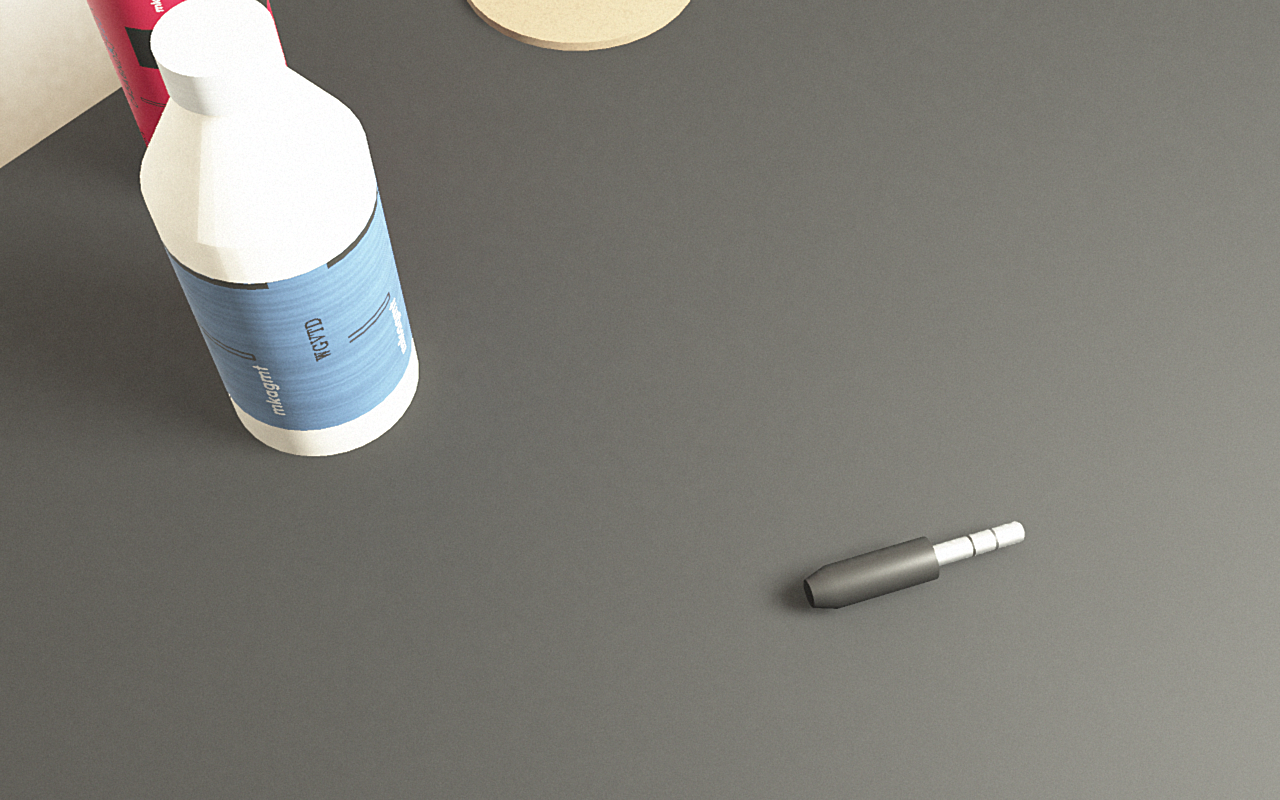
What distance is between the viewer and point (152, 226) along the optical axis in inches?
20.24

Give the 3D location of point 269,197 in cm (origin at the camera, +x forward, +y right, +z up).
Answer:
(37.0, -9.5, 5.2)

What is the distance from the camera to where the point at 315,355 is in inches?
16.41

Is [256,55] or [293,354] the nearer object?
[256,55]

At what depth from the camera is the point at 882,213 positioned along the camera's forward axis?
20.27 inches

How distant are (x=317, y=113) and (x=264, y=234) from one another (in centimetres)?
3.5

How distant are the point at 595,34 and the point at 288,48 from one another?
0.397ft

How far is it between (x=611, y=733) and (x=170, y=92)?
20.8 centimetres

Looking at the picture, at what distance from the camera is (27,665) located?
0.420m

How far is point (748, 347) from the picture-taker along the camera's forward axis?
0.482 meters

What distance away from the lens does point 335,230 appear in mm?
385

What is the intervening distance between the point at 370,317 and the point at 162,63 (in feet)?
0.328

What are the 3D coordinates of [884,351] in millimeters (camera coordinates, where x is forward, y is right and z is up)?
(481, 82, 16)

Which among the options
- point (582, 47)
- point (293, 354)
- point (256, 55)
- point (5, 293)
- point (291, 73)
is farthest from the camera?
point (582, 47)

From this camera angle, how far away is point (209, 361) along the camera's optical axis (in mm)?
480

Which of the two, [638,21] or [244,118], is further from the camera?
[638,21]

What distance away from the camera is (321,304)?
40.1cm
